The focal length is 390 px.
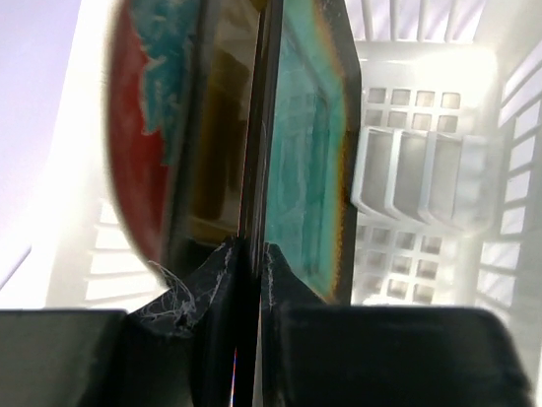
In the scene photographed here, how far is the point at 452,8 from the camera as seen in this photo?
26.9 centimetres

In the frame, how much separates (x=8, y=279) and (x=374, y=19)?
48.8 cm

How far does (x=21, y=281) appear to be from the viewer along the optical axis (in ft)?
1.48

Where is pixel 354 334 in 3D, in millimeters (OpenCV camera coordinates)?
(7, 11, 32)

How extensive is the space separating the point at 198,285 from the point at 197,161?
122 millimetres

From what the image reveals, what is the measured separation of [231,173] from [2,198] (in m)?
0.29

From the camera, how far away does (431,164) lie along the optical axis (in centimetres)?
27.6

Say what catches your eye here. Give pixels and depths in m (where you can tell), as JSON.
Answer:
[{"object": "amber-centred square plate", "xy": [216, 134], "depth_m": 0.213}, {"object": "red-rimmed round plate", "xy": [144, 94]}]

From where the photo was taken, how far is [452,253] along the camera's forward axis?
1.013ft

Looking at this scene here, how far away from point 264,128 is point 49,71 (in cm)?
28.2

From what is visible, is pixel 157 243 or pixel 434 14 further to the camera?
pixel 434 14

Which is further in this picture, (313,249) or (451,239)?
(451,239)

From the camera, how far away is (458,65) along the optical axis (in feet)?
1.04

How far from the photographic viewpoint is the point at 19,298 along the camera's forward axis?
1.471 ft

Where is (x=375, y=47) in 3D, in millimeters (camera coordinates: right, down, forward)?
(89, -132, 328)

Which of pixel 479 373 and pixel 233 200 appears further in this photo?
pixel 233 200

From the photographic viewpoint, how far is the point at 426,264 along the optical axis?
1.026 feet

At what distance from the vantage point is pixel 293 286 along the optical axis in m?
0.10
